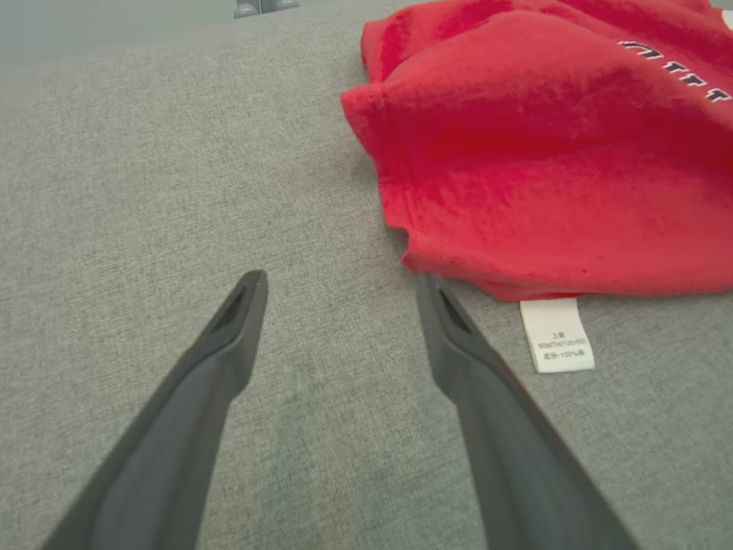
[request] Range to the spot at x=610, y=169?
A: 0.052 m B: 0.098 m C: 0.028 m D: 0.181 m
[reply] D
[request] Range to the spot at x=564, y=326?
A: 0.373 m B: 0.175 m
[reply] B
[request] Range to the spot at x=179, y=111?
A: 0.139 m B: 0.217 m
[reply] B
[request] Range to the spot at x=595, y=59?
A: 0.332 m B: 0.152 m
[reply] B
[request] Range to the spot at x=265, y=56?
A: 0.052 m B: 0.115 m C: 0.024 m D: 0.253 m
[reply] D
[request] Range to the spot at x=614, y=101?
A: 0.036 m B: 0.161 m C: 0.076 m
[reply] B
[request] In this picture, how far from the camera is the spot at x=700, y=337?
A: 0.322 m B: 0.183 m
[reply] B
